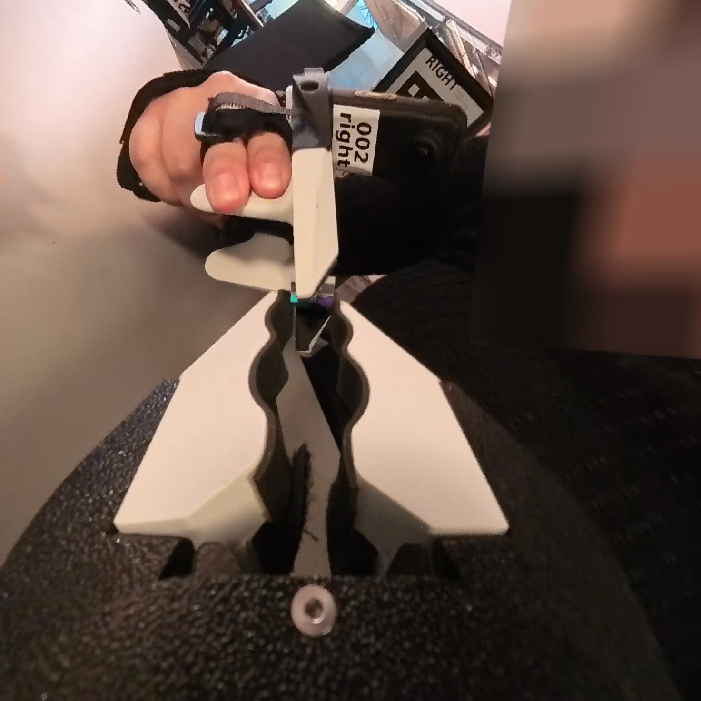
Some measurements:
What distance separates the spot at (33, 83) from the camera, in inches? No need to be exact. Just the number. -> 8
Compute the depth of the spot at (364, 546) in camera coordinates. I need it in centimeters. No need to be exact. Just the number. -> 20
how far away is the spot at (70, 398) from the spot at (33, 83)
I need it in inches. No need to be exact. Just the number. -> 9
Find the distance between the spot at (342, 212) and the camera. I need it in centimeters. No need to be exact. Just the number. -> 37
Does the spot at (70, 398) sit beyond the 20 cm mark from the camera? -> nope
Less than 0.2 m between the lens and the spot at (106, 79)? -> nope
